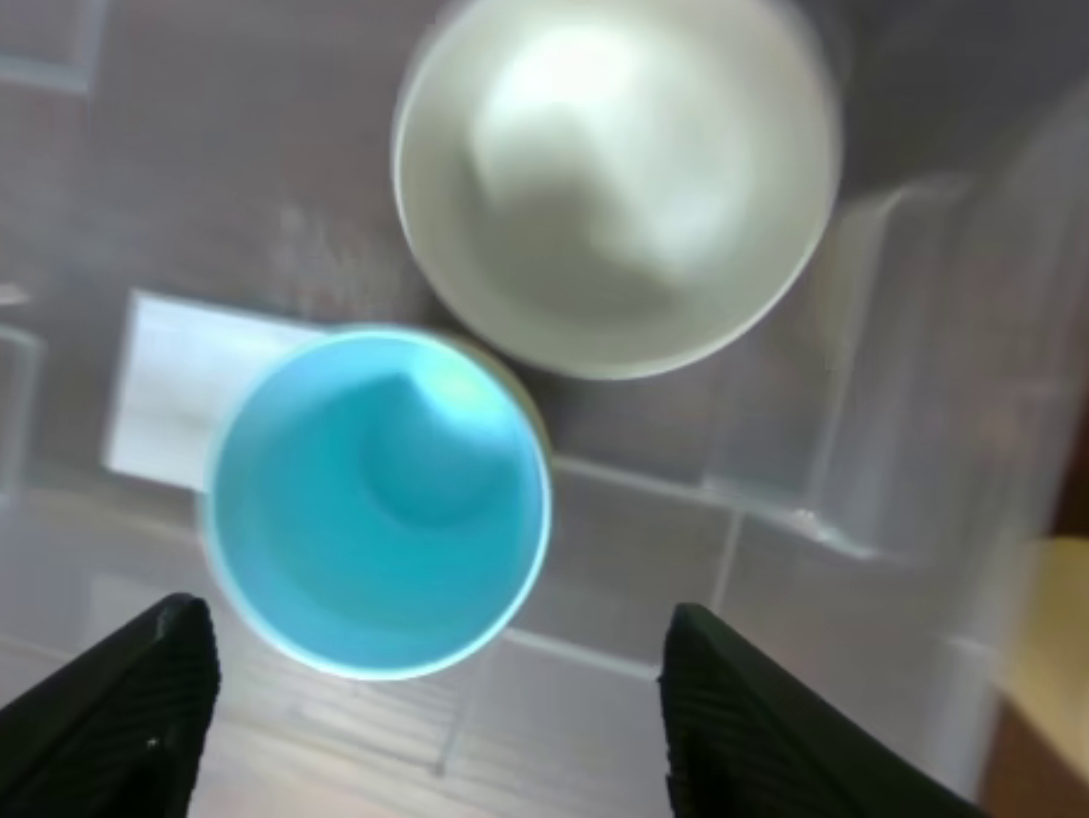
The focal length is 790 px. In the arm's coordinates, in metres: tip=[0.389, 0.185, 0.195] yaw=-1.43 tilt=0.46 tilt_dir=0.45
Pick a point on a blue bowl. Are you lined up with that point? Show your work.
Blue bowl: pixel (378, 470)
Where the gripper would land: (507, 483)
Gap right in the image ≈ -0.046 m
Gap up in the image ≈ 0.003 m
Image right, in the arm's axes = (cos(yaw), sin(yaw)) = (cos(-1.43), sin(-1.43)) = (0.140, -0.990)
Image up, in the arm's axes = (-sin(yaw), cos(yaw)) = (0.990, 0.140)
Move = gap right · image right + gap up · image up = -0.046 · (0.140, -0.990) + 0.003 · (0.990, 0.140) = (-0.003, 0.046) m
Target = tip + move = (0.389, 0.185) + (-0.003, 0.046) = (0.386, 0.231) m
Length of the move = √((-0.003)² + 0.046²) = 0.046 m
Lined up (within 0.02 m)? 0.046 ≥ 0.02, so no
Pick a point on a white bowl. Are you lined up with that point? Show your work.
White bowl: pixel (615, 131)
Where the gripper would land: (507, 483)
Gap right in the image ≈ 0.035 m
Gap up in the image ≈ 0.115 m
Image right, in the arm's axes = (cos(yaw), sin(yaw)) = (cos(-1.43), sin(-1.43)) = (0.140, -0.990)
Image up, in the arm's axes = (-sin(yaw), cos(yaw)) = (0.990, 0.140)
Move = gap right · image right + gap up · image up = 0.035 · (0.140, -0.990) + 0.115 · (0.990, 0.140) = (0.119, -0.019) m
Target = tip + move = (0.389, 0.185) + (0.119, -0.019) = (0.508, 0.166) m
Length of the move = √(0.119² + (-0.019)²) = 0.121 m
Lined up (within 0.02 m)? 0.121 ≥ 0.02, so no
